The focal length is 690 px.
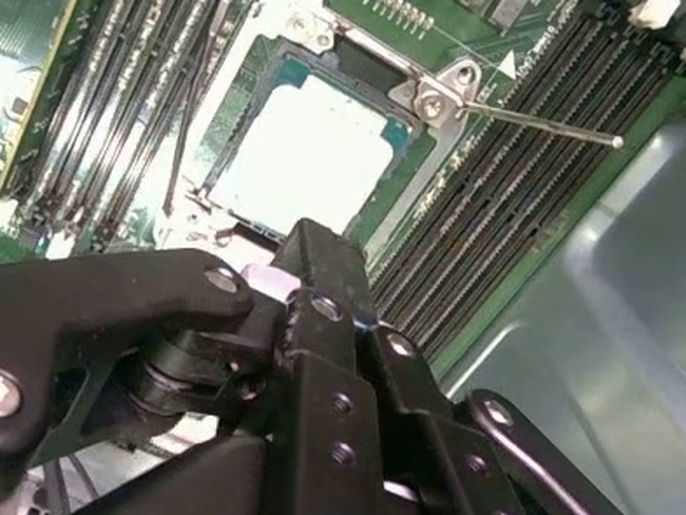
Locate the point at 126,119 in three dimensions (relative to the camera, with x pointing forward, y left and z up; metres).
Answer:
(0.217, 0.069, 0.044)

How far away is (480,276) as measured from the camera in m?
0.253

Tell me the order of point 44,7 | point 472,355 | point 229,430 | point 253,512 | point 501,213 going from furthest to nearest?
point 472,355 → point 501,213 → point 44,7 → point 229,430 → point 253,512

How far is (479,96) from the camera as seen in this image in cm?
22.6

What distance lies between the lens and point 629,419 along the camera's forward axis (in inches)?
7.41

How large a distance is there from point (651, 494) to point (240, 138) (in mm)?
151

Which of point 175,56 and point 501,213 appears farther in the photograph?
point 501,213

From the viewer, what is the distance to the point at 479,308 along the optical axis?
25.8 cm

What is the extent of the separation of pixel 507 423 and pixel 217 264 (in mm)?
58

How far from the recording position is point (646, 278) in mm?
211

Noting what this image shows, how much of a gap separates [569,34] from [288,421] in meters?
0.172

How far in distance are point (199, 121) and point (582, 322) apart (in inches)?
5.36

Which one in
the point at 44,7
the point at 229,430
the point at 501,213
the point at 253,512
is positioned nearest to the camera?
the point at 253,512

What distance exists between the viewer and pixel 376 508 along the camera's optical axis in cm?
7.8

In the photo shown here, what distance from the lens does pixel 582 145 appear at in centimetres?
23.5

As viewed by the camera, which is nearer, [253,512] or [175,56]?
[253,512]

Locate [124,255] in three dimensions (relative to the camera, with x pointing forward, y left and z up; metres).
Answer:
(0.103, 0.033, 0.000)

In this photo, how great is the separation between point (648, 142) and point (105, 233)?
183 mm

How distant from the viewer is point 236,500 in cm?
7.7

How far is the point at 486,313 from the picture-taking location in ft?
0.854

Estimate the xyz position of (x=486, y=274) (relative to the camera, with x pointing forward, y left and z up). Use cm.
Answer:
(25.2, -5.0, -0.7)

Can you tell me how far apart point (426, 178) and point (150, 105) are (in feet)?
0.303

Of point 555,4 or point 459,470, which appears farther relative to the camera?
point 555,4
